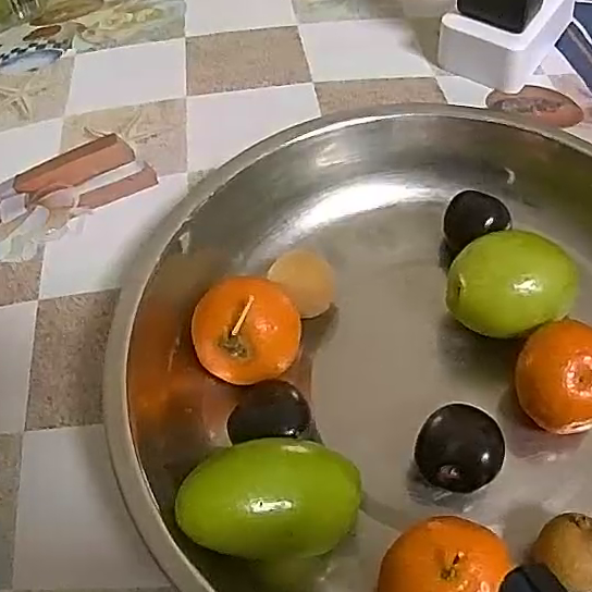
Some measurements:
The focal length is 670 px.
For the white block at pixel column 485, row 53 and the green fruit at pixel column 261, row 496 to be equally far from the camera by moving only the green fruit at pixel column 261, row 496, should the green fruit at pixel column 261, row 496 go away from the camera or toward the camera? -> away from the camera
With +z pointing forward from the camera, does the green fruit at pixel column 261, row 496 have the greater z coordinate compared with the white block at pixel column 485, row 53? -> no
If I tell you to grab whichever is farther left in the image, which do you take, the green fruit at pixel column 261, row 496 or the white block at pixel column 485, row 53? -> the green fruit
If the white block at pixel column 485, row 53 were mistakenly moved to exactly where the green fruit at pixel column 261, row 496 is, would it shift to the left or right? -> left
